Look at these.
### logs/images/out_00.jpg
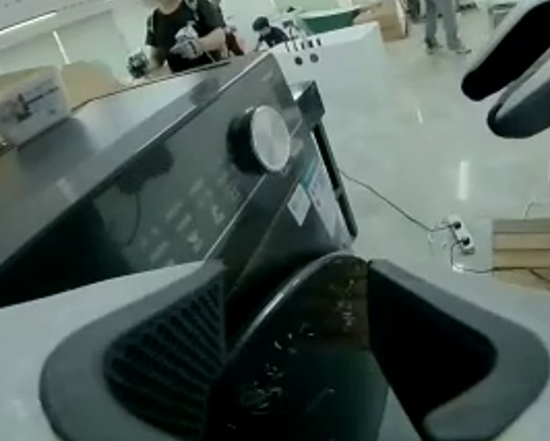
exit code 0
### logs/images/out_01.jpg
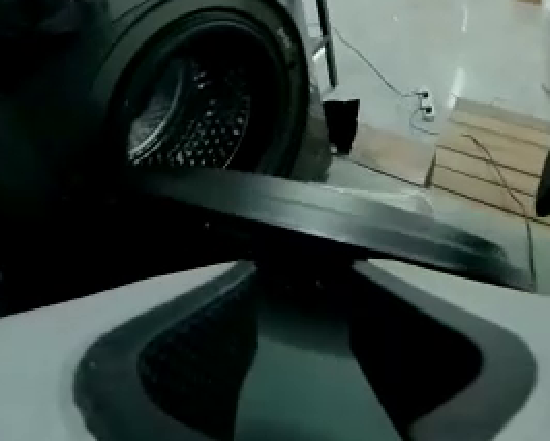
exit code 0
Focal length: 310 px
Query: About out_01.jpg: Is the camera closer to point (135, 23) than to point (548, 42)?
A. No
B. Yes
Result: B.
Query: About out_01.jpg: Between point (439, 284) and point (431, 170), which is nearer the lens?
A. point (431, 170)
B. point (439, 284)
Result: B.
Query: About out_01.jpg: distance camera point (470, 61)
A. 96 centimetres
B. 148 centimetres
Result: B.
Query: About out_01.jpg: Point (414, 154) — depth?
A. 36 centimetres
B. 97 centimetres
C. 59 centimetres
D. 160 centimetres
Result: B.
